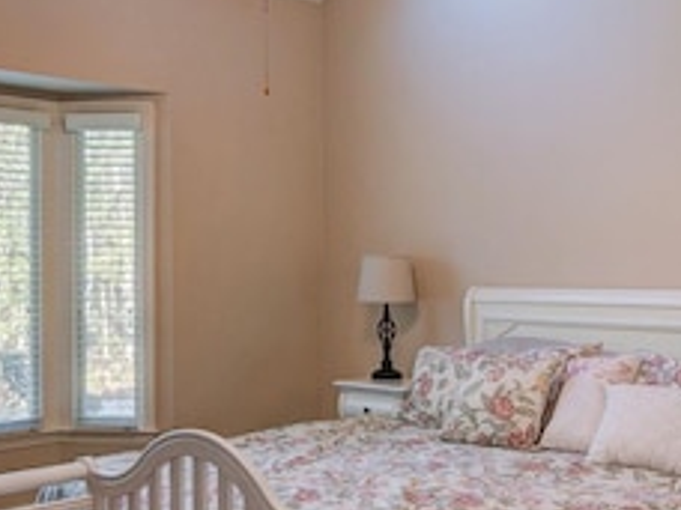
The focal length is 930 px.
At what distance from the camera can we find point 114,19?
4.44m

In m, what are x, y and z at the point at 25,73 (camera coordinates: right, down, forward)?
(-1.42, -0.81, 4.18)

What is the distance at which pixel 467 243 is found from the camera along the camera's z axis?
14.7ft

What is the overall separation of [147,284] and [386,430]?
1.64m

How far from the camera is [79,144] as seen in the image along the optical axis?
4.69 metres

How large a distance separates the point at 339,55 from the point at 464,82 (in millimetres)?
923

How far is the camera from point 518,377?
335cm

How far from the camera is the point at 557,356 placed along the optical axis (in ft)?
11.3

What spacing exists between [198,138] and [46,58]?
0.86 m

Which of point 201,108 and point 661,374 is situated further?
point 201,108

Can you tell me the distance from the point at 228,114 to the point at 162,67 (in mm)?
426

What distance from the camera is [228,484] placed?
199 centimetres

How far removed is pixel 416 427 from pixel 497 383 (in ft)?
1.37

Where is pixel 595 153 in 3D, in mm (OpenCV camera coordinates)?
(1073, -423, 3976)

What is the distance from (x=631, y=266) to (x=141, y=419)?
8.00 ft

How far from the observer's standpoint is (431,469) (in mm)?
2868

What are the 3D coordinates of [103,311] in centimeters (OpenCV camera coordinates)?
(-120, 29, 466)

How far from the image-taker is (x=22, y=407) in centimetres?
455

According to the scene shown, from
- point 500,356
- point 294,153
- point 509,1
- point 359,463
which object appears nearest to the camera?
point 359,463

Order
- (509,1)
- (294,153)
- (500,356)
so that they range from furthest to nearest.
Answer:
(294,153), (509,1), (500,356)

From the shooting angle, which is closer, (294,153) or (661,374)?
(661,374)

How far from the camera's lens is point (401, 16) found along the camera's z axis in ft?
15.8
